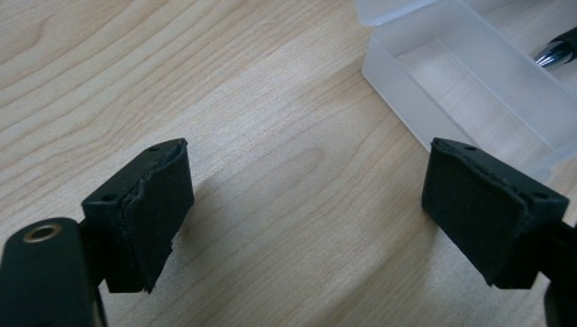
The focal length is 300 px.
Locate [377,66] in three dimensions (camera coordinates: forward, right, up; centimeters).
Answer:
(11.5, 3.5, 3.8)

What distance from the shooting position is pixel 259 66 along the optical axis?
125 mm

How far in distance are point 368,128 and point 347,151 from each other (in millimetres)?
13

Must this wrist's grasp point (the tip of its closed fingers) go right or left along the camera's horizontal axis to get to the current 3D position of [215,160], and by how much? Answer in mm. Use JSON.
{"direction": "left", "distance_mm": 36}

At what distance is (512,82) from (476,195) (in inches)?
3.13

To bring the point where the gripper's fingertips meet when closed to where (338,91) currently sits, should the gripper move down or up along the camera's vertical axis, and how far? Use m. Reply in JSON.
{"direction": "up", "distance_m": 0.031}

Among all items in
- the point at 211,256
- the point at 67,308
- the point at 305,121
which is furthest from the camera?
the point at 305,121

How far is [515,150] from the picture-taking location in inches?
4.35

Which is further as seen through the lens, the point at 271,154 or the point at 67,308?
the point at 271,154

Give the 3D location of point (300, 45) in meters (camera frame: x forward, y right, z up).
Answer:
(0.130, 0.005, 0.052)

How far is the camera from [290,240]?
0.10 meters

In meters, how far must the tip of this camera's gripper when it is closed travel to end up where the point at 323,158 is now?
0.006

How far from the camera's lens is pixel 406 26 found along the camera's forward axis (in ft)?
0.39

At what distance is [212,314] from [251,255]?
0.02 meters

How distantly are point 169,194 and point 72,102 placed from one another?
7.5 cm

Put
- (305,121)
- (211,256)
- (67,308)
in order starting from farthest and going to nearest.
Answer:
1. (305,121)
2. (211,256)
3. (67,308)

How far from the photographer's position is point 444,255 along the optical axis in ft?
0.31

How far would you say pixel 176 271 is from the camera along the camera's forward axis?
0.09 m

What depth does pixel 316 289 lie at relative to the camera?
0.295 ft

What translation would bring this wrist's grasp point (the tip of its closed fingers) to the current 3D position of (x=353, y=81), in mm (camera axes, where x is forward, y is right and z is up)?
(11, 17, 36)

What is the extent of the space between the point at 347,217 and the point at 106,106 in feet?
0.33

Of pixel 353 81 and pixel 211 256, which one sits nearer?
pixel 211 256

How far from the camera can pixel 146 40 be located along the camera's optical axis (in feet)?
0.43

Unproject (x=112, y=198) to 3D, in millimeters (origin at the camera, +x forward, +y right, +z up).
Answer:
(61, -37, -7)

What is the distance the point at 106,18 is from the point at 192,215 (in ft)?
0.35

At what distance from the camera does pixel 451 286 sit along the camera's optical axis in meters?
0.09

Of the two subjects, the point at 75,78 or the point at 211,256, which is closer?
the point at 211,256
